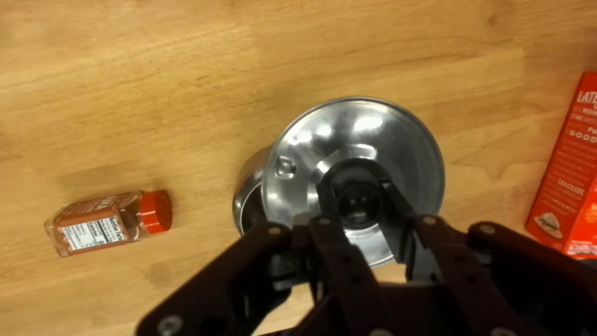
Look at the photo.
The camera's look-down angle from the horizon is 68 degrees.
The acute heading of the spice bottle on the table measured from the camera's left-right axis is 10 degrees.
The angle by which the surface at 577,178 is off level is 88 degrees.
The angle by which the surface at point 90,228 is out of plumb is 88 degrees.
